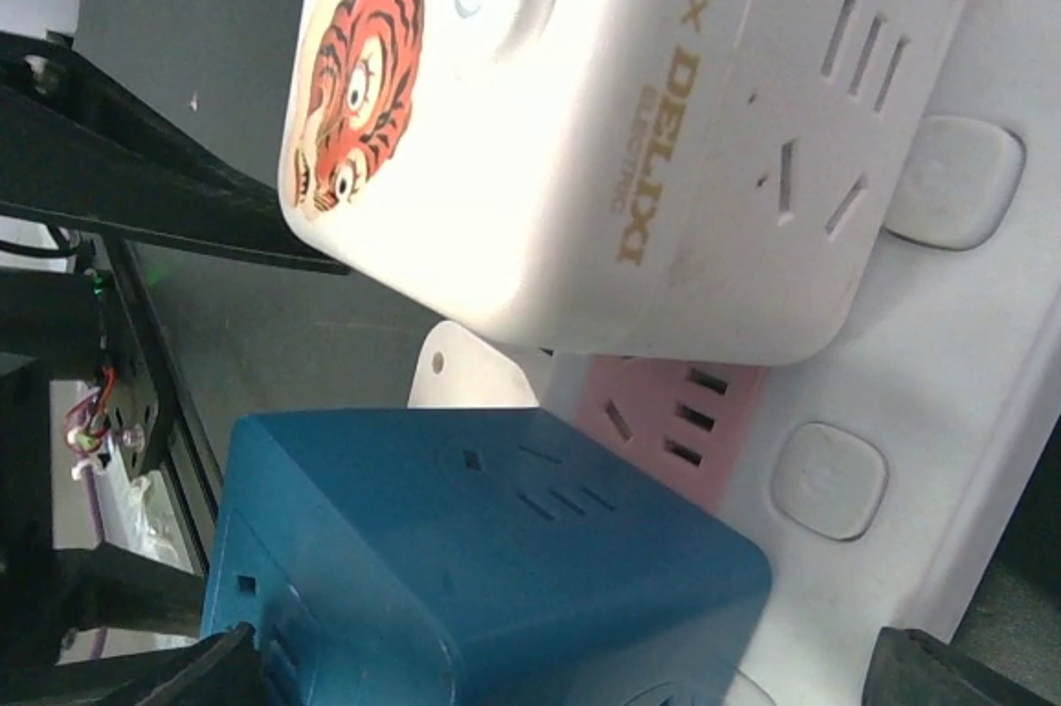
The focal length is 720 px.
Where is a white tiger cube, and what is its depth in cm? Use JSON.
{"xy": [577, 140], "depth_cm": 5.7}
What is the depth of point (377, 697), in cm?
7.5
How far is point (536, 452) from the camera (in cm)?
11.7
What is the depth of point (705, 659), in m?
0.100
